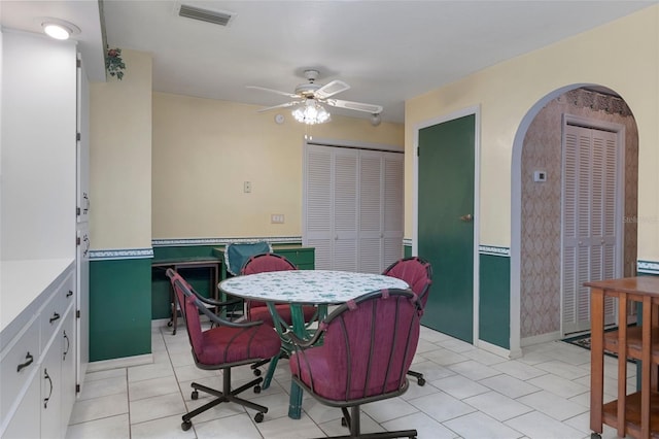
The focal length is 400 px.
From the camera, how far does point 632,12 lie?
101 inches

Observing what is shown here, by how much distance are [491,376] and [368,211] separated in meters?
3.03

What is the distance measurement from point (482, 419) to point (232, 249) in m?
2.82

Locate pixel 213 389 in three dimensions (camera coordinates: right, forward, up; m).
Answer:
(-0.78, 2.69, -1.14)

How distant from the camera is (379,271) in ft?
18.8

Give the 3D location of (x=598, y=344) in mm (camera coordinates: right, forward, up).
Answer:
(1443, 2150, -670)

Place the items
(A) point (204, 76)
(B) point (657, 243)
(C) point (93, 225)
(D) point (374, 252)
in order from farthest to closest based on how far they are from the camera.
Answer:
(D) point (374, 252) > (A) point (204, 76) > (C) point (93, 225) > (B) point (657, 243)

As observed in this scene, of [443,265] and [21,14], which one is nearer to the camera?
[21,14]

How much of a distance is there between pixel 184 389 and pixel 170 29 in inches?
99.1

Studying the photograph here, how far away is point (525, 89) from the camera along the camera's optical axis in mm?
3279

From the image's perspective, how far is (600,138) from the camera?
13.8 feet

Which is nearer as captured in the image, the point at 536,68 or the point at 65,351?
the point at 65,351

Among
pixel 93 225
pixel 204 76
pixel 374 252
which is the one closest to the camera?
pixel 93 225

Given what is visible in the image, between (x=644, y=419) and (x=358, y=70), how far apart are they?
314 centimetres

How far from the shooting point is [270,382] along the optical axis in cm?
282

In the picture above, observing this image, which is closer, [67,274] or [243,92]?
[67,274]

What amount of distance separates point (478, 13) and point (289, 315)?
243cm

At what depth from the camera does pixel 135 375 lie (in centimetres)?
300

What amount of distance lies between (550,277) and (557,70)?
1.95 meters

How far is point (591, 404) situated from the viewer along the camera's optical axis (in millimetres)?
2172

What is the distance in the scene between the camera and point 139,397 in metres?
2.64

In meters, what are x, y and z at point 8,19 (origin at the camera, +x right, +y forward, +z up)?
(-1.76, 2.20, 1.10)

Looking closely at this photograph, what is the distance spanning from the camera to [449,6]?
2.50 meters
